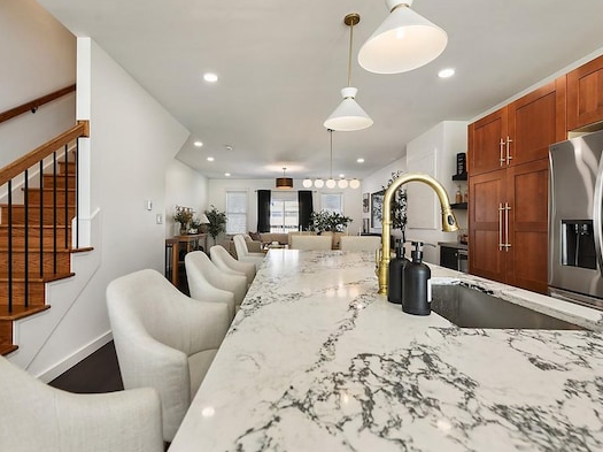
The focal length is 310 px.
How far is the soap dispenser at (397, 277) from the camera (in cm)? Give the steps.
Edge pixels: (402, 241), (392, 303)
Physical size ≈ 21.7 cm
Size in pixels = √((402 - 392)² + (303 - 241)²) = 63 px
Depth = focal length × physical size / size in pixels = 310 × 21.7 / 63 = 106.8 cm
